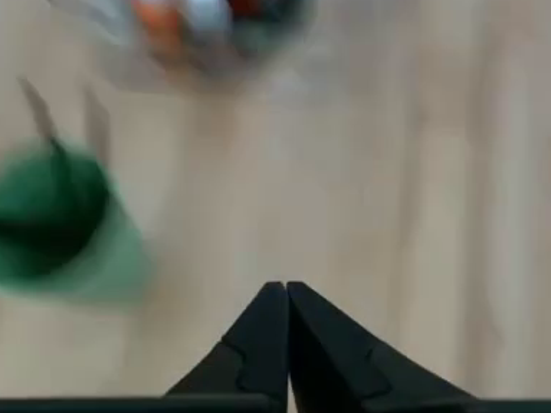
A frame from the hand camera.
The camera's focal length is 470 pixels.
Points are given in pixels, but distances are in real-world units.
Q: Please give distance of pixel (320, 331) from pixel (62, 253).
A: Measured in 3D, the distance from pixel (320, 331) to pixel (62, 253) is 23.8 cm.
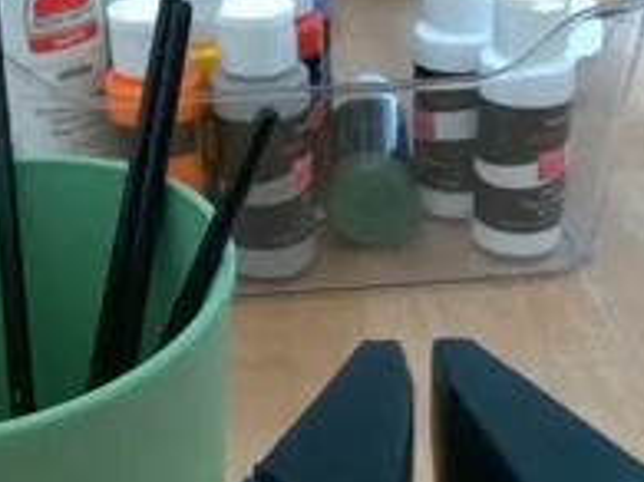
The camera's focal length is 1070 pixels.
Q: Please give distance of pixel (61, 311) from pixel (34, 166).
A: Measured in 3D, the distance from pixel (61, 311) to pixel (34, 166) is 3.2 cm.
